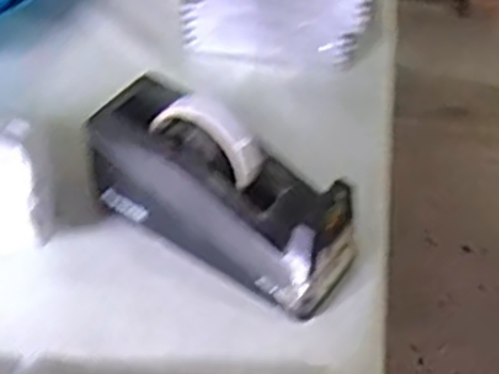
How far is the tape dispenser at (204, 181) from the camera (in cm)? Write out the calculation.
Opposite edges: (92, 114), (351, 264)
Actual span ≈ 22.2 cm
Span in the image = √((351 − 92)² + (264 − 114)²) = 299 px
Focal length ≈ 830 px
Depth = focal length × actual span ÷ span in the image = 830 × 22.2 ÷ 299 = 61.6 cm
